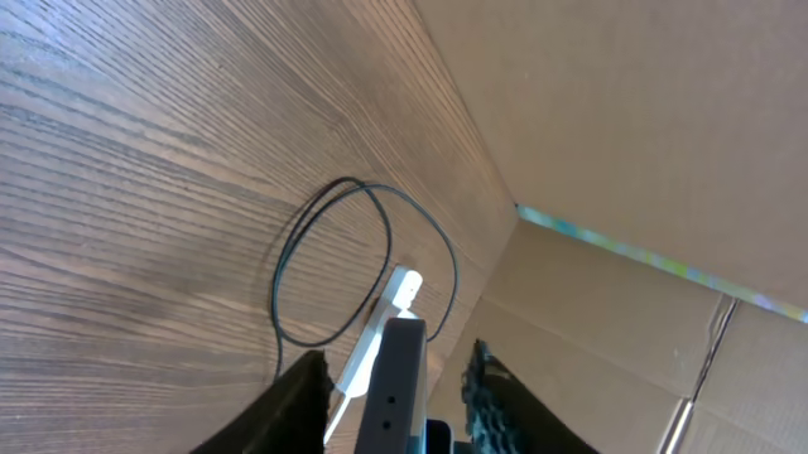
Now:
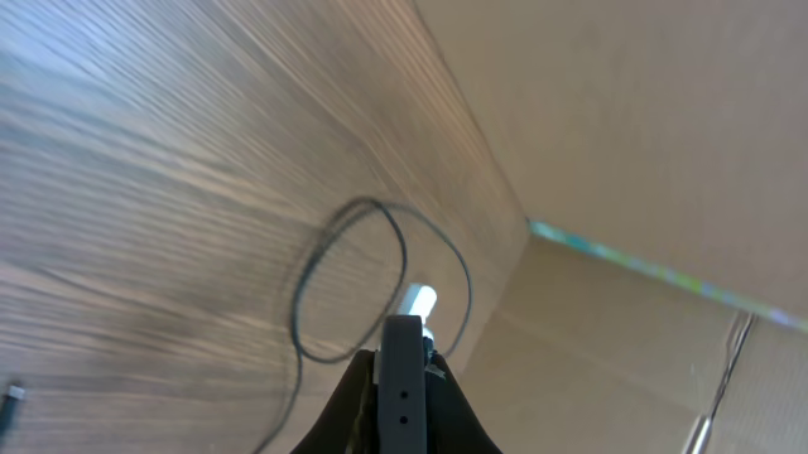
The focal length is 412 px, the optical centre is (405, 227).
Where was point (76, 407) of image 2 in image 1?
[37, 392]
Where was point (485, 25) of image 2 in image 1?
out of view
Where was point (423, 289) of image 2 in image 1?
[409, 272]
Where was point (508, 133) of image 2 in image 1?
[496, 113]
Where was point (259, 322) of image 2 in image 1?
[236, 303]
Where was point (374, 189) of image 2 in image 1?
[358, 169]
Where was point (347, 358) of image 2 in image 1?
[330, 343]
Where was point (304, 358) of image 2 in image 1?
[285, 342]
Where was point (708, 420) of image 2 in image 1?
[690, 403]
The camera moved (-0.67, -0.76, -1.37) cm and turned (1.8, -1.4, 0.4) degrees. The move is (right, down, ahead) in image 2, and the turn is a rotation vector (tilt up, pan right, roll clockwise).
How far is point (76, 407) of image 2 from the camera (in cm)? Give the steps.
Same point in image 1: (37, 392)
Lens distortion: small
Without the rotation = (37, 392) rotated by (-1.8, 1.4, -0.4) degrees = (51, 406)
Parallax in x = 51 - 76 = -25 px
Pixels from centre = 51 - 405 = -354 px
Depth = (focal length · move right - pixels from centre · move ahead) / parallax = (412 · (-0.67) - (-354) · (-1.37)) / (-25) = (-276.04 - 484.98) / (-25) = -761.02 / (-25) = 30.4 cm
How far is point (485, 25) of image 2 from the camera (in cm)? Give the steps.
Same point in image 1: out of view, so can't triangulate
Estimated depth ≈ 43.1 cm
